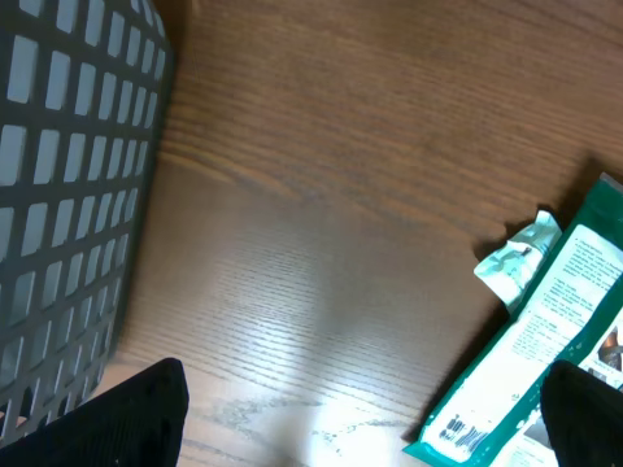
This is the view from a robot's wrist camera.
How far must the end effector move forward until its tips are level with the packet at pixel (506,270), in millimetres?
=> It's 239 millimetres.
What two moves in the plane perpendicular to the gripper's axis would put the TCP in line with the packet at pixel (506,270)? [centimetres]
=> Move 13 centimetres to the right and 11 centimetres down.
